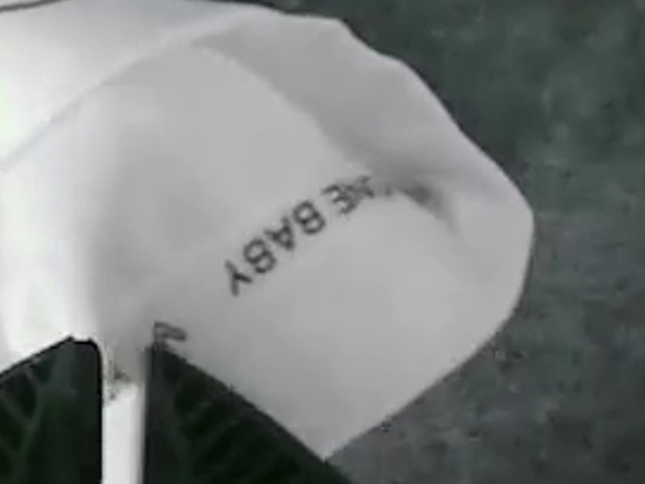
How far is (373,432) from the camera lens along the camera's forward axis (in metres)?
0.175

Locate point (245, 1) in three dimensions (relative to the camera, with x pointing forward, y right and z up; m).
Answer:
(0.137, -0.010, 0.031)

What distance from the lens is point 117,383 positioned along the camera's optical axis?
0.450 ft

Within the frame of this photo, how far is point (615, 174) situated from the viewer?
0.157 metres

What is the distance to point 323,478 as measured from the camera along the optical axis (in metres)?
0.109

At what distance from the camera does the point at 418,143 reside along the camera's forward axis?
13.5 cm

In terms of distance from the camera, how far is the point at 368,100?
13.3 centimetres

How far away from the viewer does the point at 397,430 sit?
0.175 metres

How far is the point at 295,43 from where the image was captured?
130mm

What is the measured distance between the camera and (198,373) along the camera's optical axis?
12.6 centimetres
